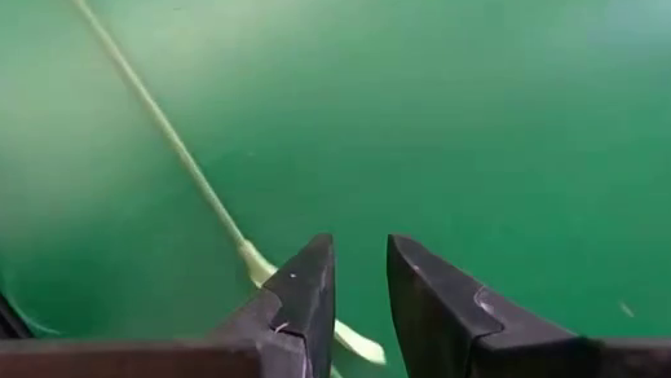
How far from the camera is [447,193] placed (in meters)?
0.231

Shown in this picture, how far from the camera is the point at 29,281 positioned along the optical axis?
17.9 cm

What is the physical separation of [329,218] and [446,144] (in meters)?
0.074

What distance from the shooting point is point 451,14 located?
0.694 feet

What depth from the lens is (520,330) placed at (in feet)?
0.199

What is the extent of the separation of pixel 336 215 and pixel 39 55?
0.148 m

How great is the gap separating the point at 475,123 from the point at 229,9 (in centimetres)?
13.8

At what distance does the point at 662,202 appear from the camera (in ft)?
0.918

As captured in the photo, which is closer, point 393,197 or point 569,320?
point 393,197

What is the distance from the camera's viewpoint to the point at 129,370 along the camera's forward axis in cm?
3.5

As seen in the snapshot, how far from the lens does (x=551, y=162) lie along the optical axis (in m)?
0.248

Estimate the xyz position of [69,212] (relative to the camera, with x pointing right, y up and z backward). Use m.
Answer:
(-0.117, -0.010, -0.178)

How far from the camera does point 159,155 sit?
0.185 metres

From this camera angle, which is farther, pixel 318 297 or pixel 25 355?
pixel 318 297

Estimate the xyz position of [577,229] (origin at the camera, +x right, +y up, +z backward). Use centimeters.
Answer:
(15.0, -2.5, -26.3)

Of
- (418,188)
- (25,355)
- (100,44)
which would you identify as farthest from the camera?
(418,188)

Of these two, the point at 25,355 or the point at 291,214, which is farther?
the point at 291,214

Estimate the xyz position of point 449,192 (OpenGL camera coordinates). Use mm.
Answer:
(62, -2, -232)

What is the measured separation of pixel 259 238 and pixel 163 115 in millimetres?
73

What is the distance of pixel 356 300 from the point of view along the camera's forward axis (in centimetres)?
22.8

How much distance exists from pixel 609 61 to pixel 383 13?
0.143 metres

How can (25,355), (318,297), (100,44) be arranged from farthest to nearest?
(100,44) > (318,297) > (25,355)

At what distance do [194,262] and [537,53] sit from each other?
8.30 inches
